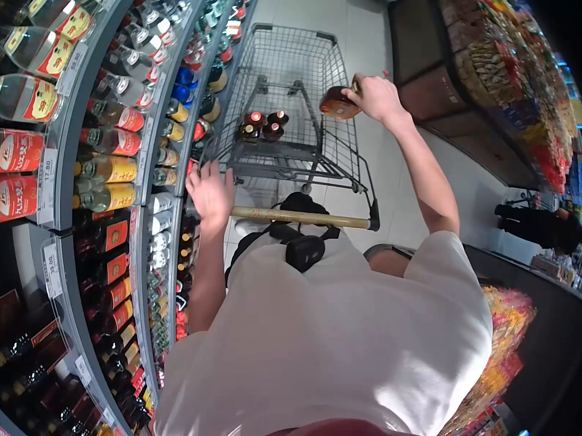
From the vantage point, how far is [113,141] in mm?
382

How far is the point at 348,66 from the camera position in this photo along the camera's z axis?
4.228 ft

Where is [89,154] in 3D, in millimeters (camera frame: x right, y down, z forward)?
(-504, -167, 377)

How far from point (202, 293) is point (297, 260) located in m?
0.21

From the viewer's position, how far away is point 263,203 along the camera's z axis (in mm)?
1488

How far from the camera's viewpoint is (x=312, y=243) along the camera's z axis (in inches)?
16.38

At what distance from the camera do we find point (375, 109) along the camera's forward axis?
386 millimetres

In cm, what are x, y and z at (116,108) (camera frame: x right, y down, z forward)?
(-39.9, -26.5, 36.0)

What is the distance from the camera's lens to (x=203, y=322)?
40.3cm

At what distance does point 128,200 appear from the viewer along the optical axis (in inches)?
19.27

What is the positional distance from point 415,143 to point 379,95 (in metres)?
0.12

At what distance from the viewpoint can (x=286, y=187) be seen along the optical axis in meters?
1.38

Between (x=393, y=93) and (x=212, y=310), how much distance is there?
0.59 meters

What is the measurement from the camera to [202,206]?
1.576 ft

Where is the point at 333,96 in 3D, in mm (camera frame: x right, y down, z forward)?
(118, -309, 506)
